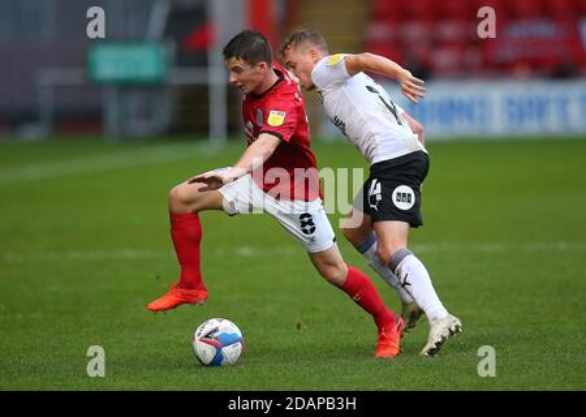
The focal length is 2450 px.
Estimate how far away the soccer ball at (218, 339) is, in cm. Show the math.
Edge pixels: (192, 341), (244, 341)
Real size: about 30.2 cm
Size in the image = 244 - 192 = 52 px
Depth = focal length * real size / size in the image = 2450 * 30.2 / 52 = 1422.9 cm
